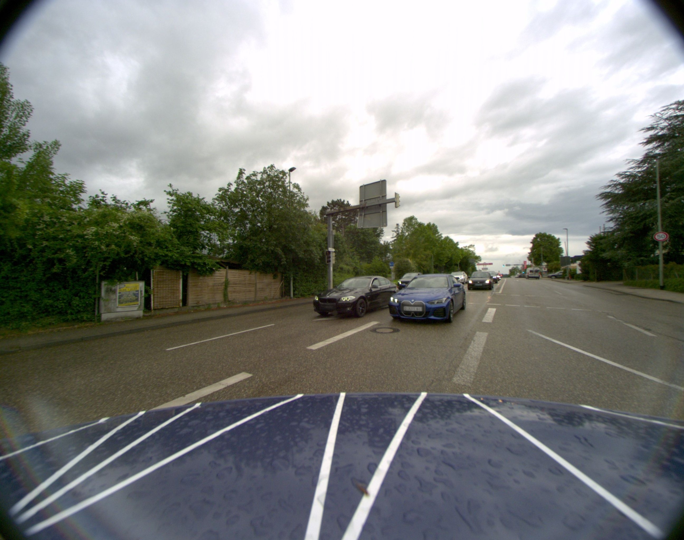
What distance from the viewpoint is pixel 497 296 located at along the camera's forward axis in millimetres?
13962

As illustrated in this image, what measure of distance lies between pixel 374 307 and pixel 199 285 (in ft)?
27.2

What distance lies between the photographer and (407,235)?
139 ft

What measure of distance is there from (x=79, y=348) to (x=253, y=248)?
28.0ft

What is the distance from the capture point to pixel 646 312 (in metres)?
8.89

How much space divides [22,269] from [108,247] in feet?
8.24

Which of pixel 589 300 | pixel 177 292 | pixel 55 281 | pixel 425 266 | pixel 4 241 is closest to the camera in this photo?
pixel 4 241

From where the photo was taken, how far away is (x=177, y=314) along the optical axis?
10455 mm

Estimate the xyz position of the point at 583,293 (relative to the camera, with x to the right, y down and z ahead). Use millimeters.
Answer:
(15327, 1322, 15356)

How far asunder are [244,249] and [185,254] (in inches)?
239

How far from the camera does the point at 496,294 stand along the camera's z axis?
595 inches

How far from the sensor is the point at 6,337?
688 cm

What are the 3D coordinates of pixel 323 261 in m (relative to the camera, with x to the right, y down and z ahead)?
(-1.49, -0.80, 17.59)

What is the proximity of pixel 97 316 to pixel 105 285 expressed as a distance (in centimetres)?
110

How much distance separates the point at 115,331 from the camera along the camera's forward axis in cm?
784

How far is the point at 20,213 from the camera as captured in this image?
6236 mm

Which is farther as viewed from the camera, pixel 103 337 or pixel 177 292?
pixel 177 292

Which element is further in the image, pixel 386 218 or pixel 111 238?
pixel 386 218

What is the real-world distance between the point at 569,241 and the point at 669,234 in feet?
93.3

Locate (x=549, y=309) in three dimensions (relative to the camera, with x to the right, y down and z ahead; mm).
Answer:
(8320, 1472, 9688)

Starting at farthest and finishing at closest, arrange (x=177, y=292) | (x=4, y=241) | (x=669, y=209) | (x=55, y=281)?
1. (x=669, y=209)
2. (x=177, y=292)
3. (x=55, y=281)
4. (x=4, y=241)

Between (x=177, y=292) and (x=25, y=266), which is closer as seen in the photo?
(x=25, y=266)

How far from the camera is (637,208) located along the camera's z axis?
59.3 ft
